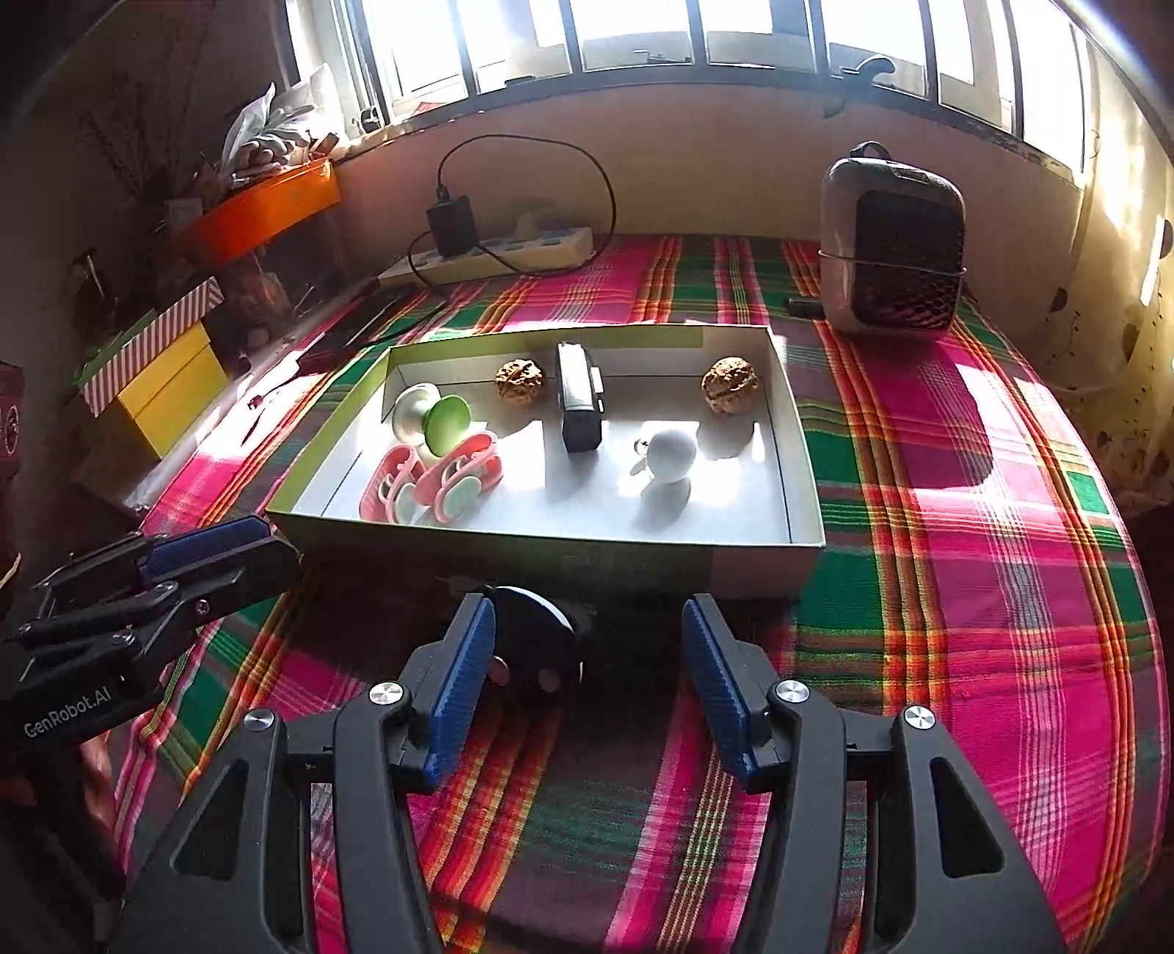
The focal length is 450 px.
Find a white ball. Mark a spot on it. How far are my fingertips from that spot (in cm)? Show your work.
Where the fingertips would meet: at (587, 616), depth ≈ 12.9 cm
White ball: at (672, 453), depth ≈ 18.8 cm
Forward = object depth - fingertip depth = 18.8 - 12.9 = 5.9 cm
Right of the fingertips ≈ 3.6 cm
Down from the fingertips ≈ -5.3 cm
Total distance = √(forward² + right² + down²) = √(5.9² + 3.6² + (-5.3)²) = 8.7 cm
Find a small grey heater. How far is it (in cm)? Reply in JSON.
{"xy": [892, 243], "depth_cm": 20.7}
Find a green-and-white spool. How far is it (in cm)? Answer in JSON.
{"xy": [434, 423], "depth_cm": 21.7}
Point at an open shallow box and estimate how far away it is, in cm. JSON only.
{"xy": [514, 555], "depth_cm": 15.7}
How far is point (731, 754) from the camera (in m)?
0.07
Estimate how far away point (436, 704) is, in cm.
7.5
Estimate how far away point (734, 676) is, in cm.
8.1
